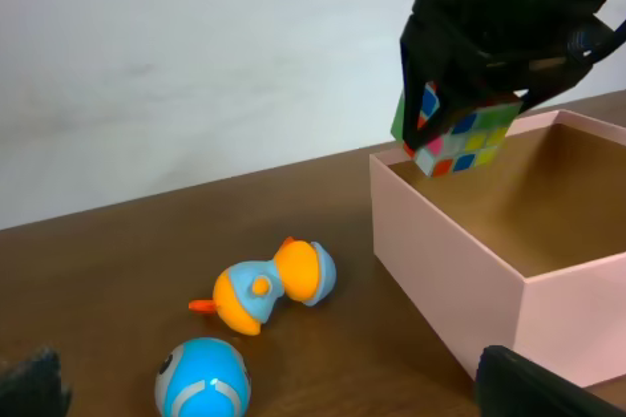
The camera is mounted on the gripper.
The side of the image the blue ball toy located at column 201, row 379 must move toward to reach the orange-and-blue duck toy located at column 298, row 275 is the right.
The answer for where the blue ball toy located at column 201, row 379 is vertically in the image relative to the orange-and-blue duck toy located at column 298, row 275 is down.
